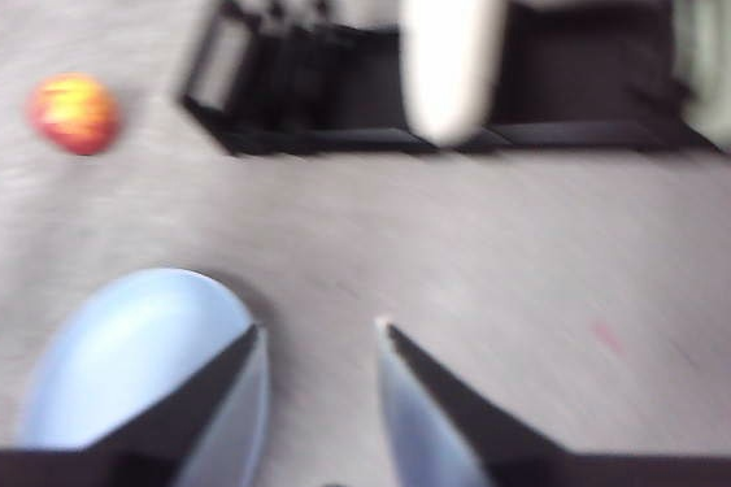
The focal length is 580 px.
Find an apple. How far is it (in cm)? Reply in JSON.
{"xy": [73, 113], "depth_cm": 53.0}
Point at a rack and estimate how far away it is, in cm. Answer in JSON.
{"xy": [329, 86], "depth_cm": 48.1}
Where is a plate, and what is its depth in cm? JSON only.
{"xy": [135, 351], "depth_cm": 45.0}
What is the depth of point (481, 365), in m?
0.344
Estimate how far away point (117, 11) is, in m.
0.679
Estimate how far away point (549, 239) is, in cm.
36.0
